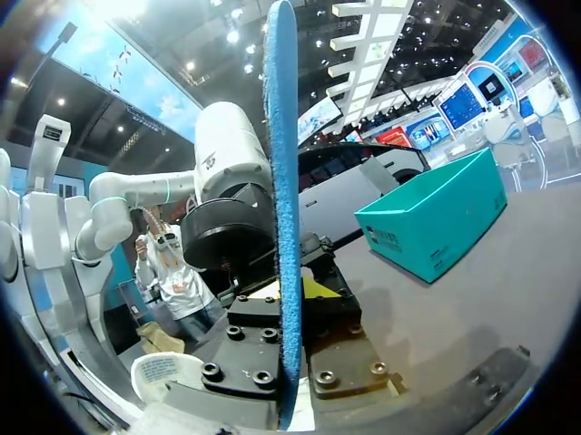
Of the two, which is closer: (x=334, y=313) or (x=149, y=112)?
(x=334, y=313)

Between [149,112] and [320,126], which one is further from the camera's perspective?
[320,126]

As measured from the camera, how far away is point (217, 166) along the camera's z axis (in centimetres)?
19.2

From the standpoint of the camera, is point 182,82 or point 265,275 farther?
point 182,82

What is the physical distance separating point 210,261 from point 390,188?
2.383 feet

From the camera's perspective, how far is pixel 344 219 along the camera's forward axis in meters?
2.538

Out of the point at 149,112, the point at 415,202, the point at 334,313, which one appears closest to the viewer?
the point at 334,313

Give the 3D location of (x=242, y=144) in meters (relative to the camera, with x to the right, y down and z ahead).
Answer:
(-0.062, -0.077, 0.216)

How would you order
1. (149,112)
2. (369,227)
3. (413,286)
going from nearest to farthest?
(413,286)
(369,227)
(149,112)

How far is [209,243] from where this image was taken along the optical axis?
121 millimetres

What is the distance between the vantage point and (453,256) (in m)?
0.245

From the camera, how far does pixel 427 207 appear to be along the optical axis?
25.0cm

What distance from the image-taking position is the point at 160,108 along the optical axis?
3.987 m

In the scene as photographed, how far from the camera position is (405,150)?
2.454 metres

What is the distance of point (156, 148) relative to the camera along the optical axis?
480.6 centimetres

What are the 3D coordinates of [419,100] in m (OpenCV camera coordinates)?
(5.264, -4.587, 5.860)

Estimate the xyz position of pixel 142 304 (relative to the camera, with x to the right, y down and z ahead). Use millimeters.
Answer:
(-1766, 1109, 1512)

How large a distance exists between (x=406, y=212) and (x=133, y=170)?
727.2 centimetres

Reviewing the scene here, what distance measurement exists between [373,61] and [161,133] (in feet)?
25.278

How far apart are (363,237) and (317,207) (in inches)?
68.79

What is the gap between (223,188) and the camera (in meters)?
0.196

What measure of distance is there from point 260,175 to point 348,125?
753.1cm

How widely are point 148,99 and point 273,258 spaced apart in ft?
20.247
